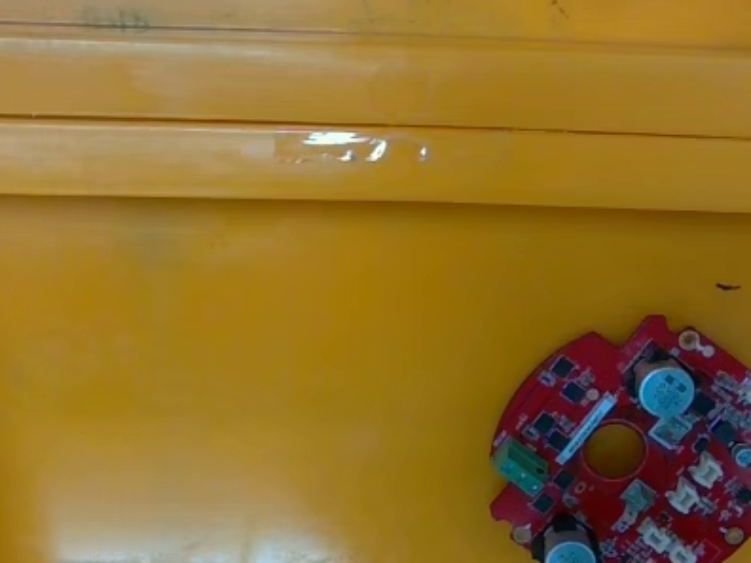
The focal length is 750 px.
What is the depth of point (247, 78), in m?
0.147
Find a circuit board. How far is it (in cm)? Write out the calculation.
Pixel: (702, 476)
Endpoints: (537, 558), (735, 360)
Span in pixels = √((735 - 537)² + (558 - 360)²) = 280 px
True span ≈ 8.9 cm
Depth = focal length · true span / span in pixels = 750 · 8.9 / 280 = 23.8 cm
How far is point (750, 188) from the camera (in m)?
0.156
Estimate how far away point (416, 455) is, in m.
0.249
